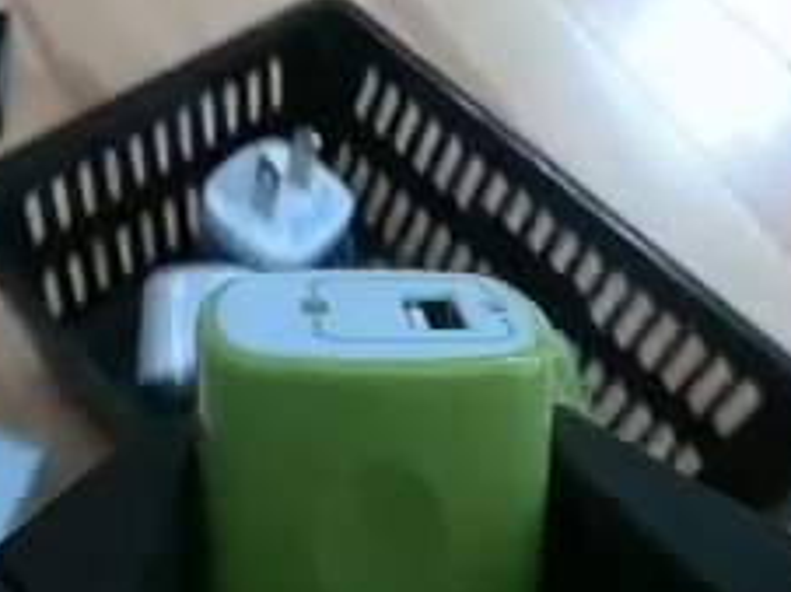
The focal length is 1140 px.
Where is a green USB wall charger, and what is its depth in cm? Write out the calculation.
Position in the image: (379, 373)
Opposite edges: (204, 516), (540, 516)
Span in the image = 540 - 204 = 336 px
Real span: about 2.7 cm
Depth = focal length * real span / span in the image = 1140 * 2.7 / 336 = 9.2 cm
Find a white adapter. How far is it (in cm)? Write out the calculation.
Position in the image: (278, 201)
Opposite edges: (204, 199), (351, 199)
Span in the image = 351 - 204 = 147 px
Real span: about 3.4 cm
Depth = focal length * real span / span in the image = 1140 * 3.4 / 147 = 26.4 cm
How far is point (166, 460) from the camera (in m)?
0.093
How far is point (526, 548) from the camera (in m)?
0.090
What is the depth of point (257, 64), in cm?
26.7
